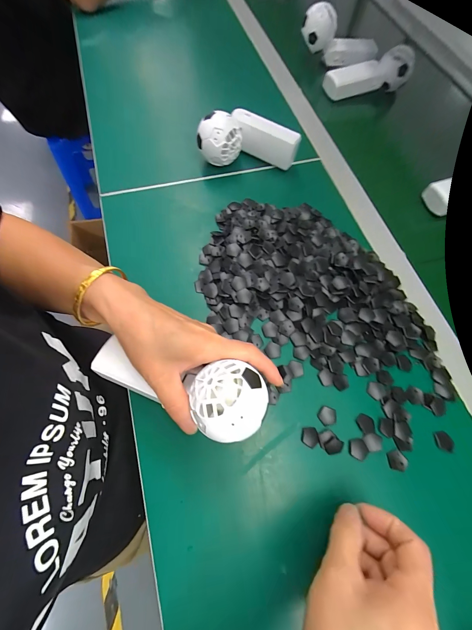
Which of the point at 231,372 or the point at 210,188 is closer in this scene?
the point at 231,372

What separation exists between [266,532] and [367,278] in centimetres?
29.4

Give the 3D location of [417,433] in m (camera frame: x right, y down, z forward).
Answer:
(0.191, 0.125, 0.259)

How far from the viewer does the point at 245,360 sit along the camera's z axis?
0.21 meters

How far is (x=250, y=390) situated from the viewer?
0.595 ft

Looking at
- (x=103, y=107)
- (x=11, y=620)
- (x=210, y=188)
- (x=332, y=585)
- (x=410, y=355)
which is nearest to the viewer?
(x=11, y=620)

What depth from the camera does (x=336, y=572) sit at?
0.532ft

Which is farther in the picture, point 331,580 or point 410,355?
point 410,355

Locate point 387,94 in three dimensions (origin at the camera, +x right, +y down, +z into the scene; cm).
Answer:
(31.5, -45.7, 51.1)

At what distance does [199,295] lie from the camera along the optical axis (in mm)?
304

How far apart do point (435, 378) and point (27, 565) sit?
1.229 feet

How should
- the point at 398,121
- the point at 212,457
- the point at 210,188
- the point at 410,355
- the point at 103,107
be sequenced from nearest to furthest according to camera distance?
the point at 212,457 < the point at 410,355 < the point at 210,188 < the point at 398,121 < the point at 103,107

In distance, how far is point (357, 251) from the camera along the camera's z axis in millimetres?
338

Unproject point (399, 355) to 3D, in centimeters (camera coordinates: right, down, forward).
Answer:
(19.1, 4.7, 28.8)

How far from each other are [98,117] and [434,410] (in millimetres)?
1001

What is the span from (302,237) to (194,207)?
15.9 centimetres

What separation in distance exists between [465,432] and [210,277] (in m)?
0.33

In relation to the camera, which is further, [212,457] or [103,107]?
[103,107]

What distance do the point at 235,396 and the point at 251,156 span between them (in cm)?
37.7

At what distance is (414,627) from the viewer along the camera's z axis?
0.14m

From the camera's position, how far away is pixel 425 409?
0.27 meters

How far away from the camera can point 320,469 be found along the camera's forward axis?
0.24 metres

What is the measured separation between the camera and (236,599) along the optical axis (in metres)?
0.20
